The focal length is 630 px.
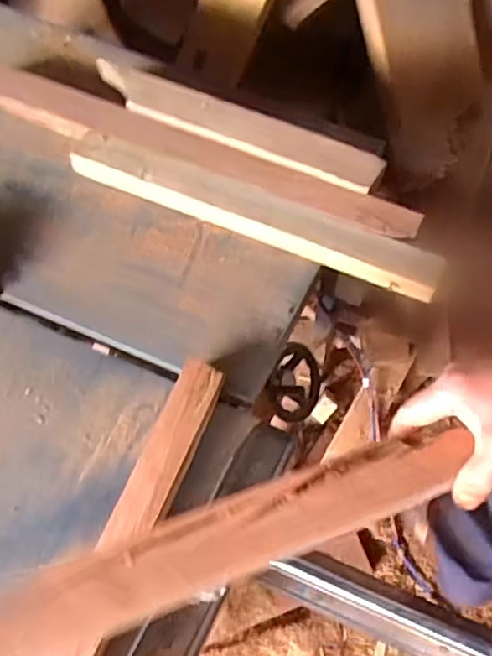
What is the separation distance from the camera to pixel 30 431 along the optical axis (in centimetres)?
64.5

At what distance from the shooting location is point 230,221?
748 millimetres

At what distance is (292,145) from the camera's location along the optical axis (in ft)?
2.492

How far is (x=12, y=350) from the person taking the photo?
688mm

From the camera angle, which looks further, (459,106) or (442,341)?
(442,341)

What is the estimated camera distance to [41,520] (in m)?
0.604

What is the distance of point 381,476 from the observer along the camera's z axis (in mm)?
441

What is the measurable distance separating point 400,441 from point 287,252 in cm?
33.0

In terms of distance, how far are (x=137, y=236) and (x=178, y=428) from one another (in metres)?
0.266

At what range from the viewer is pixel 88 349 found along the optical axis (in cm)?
69.1

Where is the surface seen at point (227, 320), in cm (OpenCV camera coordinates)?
(-1.9, -0.7, 70.2)

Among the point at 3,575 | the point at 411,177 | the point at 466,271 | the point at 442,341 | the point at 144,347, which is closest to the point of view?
the point at 3,575

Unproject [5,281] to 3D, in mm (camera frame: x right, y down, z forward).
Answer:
(-268, -50, 741)

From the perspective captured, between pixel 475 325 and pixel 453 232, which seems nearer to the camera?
pixel 453 232

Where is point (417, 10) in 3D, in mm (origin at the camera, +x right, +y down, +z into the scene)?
(275, -500, 1023)

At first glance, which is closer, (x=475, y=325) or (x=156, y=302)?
(x=156, y=302)

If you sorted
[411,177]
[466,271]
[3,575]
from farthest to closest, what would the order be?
[466,271] > [411,177] > [3,575]

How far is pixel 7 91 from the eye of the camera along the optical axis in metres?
0.853

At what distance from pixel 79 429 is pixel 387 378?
0.790 meters

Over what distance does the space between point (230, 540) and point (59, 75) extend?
709mm

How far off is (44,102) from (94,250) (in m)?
0.215

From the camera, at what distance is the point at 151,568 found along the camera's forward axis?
42.1 centimetres

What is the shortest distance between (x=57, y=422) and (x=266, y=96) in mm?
858
